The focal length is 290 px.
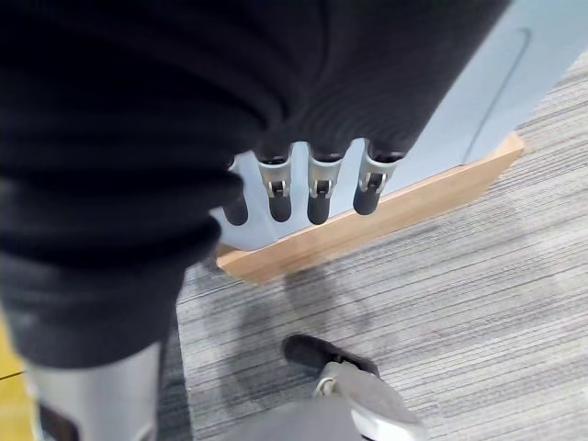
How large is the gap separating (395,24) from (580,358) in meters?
0.655

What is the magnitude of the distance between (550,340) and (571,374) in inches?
2.25

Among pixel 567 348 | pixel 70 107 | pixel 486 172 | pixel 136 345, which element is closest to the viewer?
pixel 70 107

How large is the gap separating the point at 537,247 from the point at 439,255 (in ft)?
0.524

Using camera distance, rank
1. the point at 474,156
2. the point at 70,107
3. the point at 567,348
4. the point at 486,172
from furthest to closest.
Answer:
the point at 567,348
the point at 486,172
the point at 474,156
the point at 70,107

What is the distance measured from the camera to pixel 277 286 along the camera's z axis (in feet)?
2.004

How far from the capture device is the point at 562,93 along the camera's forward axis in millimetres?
566

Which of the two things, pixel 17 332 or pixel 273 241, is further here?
pixel 273 241

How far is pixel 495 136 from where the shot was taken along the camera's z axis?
35.1 cm

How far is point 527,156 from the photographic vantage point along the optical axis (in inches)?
21.95

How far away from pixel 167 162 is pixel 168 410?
0.661m

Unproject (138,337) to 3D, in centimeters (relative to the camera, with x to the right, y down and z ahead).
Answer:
(-3.4, 2.5, 7.0)

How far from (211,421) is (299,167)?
557 millimetres

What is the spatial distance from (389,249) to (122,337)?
0.571 metres

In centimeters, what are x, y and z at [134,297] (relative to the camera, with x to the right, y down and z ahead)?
(-3.2, 1.4, 6.4)

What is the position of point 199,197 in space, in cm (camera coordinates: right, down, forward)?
(-2.0, -0.9, 7.1)

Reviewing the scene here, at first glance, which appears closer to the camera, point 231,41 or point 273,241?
point 231,41

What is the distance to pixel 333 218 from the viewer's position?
1.382 feet

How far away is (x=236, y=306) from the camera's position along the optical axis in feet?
2.030

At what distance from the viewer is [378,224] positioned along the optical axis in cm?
50.5

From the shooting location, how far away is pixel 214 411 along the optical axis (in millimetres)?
578

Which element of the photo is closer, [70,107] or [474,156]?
[70,107]

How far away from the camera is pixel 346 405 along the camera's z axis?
0.234 meters
